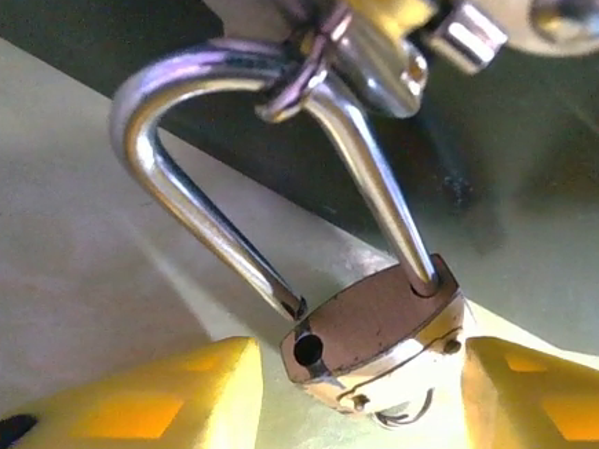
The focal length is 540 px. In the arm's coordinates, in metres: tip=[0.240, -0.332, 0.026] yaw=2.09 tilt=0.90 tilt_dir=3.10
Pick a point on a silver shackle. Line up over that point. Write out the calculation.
Silver shackle: pixel (221, 65)
Spot straight below the gripper: (360, 329)
Gap right in the image ≈ -0.040 m
Gap up in the image ≈ 0.030 m
Image right, in the arm's axes = (cos(yaw), sin(yaw)) = (cos(2.09), sin(2.09)) = (-0.496, 0.868)
Image up, in the arm's axes = (-sin(yaw), cos(yaw)) = (-0.868, -0.496)
Move = gap right * image right + gap up * image up = -0.040 * (-0.496, 0.868) + 0.030 * (-0.868, -0.496) = (-0.006, -0.050) m
New position = tip + move = (0.240, -0.332) + (-0.006, -0.050) = (0.234, -0.382) m
Length of the move = sqrt((-0.006)^2 + (-0.050)^2) = 0.050 m
Already lined up (within 0.02 m)? 0.050 >= 0.02, so no
